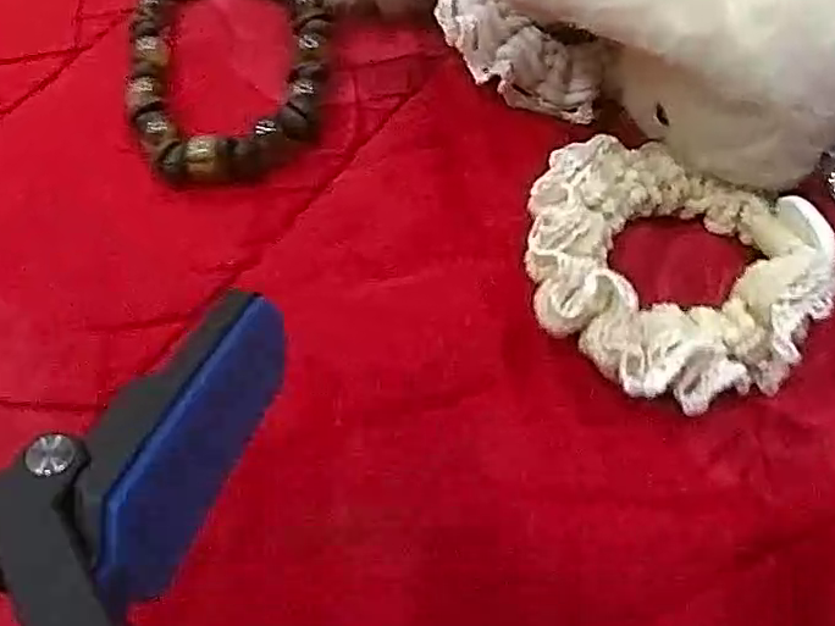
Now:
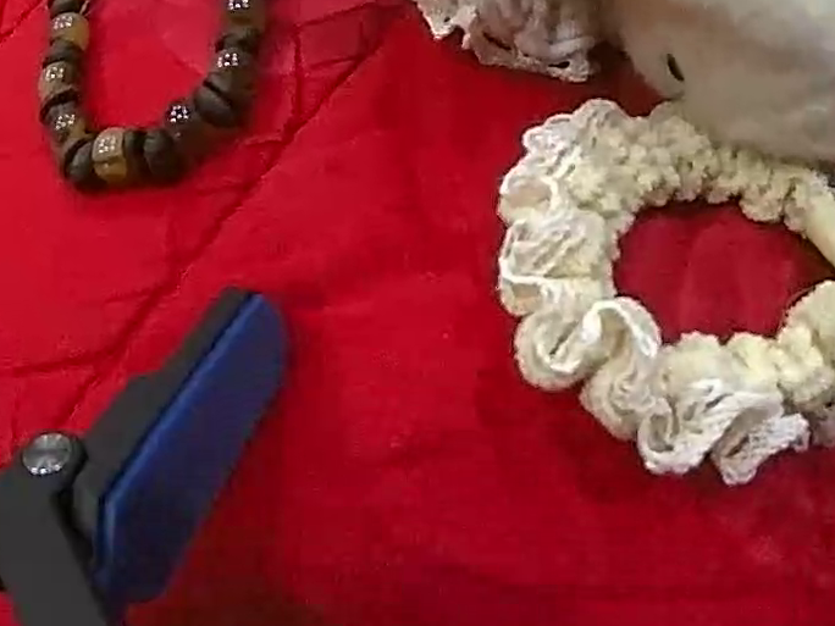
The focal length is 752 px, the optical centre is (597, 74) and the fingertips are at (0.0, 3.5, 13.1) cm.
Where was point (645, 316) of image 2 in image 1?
[627, 284]
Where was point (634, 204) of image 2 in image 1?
[626, 212]
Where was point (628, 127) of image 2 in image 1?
[625, 155]
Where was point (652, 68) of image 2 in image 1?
[643, 115]
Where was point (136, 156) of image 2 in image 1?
[225, 158]
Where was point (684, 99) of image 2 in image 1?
[666, 139]
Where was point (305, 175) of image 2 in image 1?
[367, 181]
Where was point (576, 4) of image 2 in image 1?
[586, 64]
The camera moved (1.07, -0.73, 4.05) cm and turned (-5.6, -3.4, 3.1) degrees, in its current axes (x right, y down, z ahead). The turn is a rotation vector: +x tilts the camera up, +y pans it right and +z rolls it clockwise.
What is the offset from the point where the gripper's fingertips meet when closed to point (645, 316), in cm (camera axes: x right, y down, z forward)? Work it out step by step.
In image 1: (627, 284)
Lens distortion: small
With the camera's turn undone = (627, 284) rotated by (5.6, 3.4, -3.1) degrees = (680, 204)
Parallax in y = 204 − 316 = -112 px
Pixels from centre = 204 − 74 = 130 px
Depth = (focal length × move down − pixels from centre × move ahead) / parallax = (752 × (-0.73) − 130 × 4.05) / (-112) = (-548.96 − 526.5) / (-112) = -1075.46 / (-112) = 9.6 cm
Right of the camera = (x − centre x) × depth / focal length = (645 − 597) × 9.6 / 752 = 0.6 cm
Down from the camera = (y − centre y) × depth / focal length = (316 − 74) × 9.6 / 752 = 3.1 cm
From the fingertips = (right, down, depth) − fingertips = (0.6, 3.1, 9.6) − (0.0, 3.5, 13.1) = (0.6, -0.4, -3.5) cm
Is that point where the fingertips would close? maybe
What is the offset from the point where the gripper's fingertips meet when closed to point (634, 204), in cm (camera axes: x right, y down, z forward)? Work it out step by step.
In image 1: (626, 212)
Lens distortion: small
With the camera's turn undone = (626, 212) rotated by (5.6, 3.4, -3.1) degrees = (676, 135)
Parallax in y = 135 − 204 = -69 px
Pixels from centre = 135 − 74 = 61 px
Depth = (focal length × move down − pixels from centre × move ahead) / parallax = (752 × (-0.73) − 61 × 4.05) / (-69) = (-548.96 − 247.05) / (-69) = -796.01 / (-69) = 11.5 cm
Right of the camera = (x − centre x) × depth / focal length = (634 − 597) × 11.5 / 752 = 0.6 cm
Down from the camera = (y − centre y) × depth / focal length = (204 − 74) × 11.5 / 752 = 2.0 cm
From the fingertips = (right, down, depth) − fingertips = (0.6, 2.0, 11.5) − (0.0, 3.5, 13.1) = (0.6, -1.5, -1.6) cm
Is that point where the fingertips would close? no
